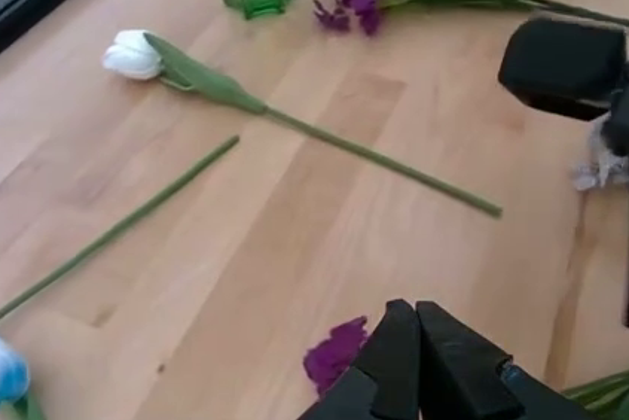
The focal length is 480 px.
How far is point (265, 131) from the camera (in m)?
0.351
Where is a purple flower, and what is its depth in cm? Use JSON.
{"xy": [329, 358], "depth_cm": 25.1}
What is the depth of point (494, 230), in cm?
29.6
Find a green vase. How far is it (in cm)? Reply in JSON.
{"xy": [257, 3], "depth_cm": 41.9}
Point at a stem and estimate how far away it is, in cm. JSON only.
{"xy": [290, 121], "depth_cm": 35.2}
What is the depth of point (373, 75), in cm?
37.7
